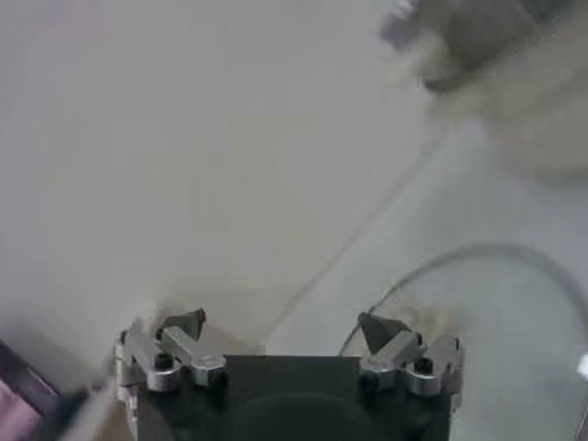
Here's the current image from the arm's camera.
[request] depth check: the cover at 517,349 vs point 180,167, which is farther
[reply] point 180,167
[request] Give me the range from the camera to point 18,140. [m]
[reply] 0.644 m
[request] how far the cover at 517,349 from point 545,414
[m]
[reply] 0.055 m
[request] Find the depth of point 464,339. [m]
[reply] 0.372 m
